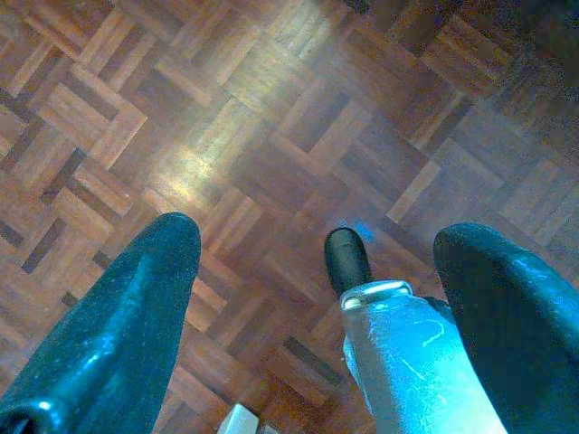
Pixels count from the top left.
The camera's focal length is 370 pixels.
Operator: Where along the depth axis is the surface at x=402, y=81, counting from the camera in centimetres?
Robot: 64.3 cm
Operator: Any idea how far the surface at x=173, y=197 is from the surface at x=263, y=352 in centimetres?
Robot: 32.4 cm
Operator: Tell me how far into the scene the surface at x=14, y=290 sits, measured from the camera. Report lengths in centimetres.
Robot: 68.7 cm
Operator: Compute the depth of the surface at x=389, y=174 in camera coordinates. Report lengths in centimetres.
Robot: 64.3 cm
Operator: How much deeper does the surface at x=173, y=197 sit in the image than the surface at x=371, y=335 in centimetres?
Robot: 45.0 cm
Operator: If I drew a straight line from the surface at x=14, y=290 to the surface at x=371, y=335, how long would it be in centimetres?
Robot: 74.3 cm
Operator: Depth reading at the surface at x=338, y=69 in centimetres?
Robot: 64.2 cm
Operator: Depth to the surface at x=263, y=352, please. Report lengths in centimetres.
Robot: 66.4 cm
